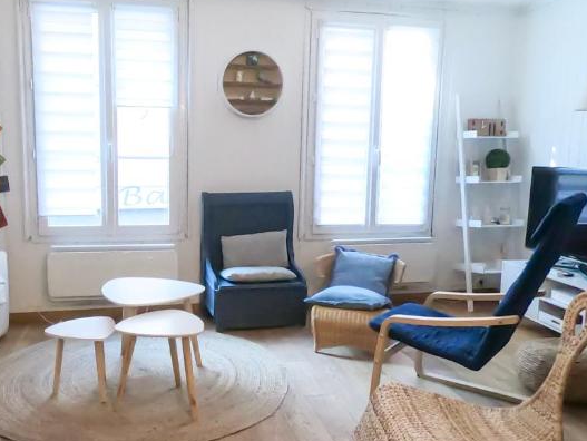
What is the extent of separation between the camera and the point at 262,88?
169 inches

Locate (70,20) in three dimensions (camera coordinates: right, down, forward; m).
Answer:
(-1.60, -1.42, 3.79)

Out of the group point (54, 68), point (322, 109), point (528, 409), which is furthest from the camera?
point (322, 109)

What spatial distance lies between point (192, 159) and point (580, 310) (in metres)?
2.86

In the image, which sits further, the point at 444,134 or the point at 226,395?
the point at 444,134

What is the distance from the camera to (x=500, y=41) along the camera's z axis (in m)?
4.94

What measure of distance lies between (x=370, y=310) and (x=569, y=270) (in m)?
1.46

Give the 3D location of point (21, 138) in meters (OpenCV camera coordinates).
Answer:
(-1.96, -0.59, 3.77)

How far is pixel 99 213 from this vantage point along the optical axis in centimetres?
401

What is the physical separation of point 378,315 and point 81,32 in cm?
282

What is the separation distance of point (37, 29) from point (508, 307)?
136 inches

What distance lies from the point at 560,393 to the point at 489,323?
0.59 meters

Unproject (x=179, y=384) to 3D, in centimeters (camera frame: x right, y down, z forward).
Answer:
(-62, 89, 289)

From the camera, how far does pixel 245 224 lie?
13.9ft

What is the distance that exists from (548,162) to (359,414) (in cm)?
293

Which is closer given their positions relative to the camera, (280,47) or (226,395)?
(226,395)

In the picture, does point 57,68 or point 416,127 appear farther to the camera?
point 416,127

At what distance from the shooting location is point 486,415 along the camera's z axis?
223 cm

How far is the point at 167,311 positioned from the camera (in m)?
2.94

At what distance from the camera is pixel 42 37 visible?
3754mm

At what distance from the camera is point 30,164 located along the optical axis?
3806 millimetres

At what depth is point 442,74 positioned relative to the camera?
15.7 feet

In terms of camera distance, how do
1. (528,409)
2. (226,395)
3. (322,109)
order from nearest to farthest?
(528,409) < (226,395) < (322,109)
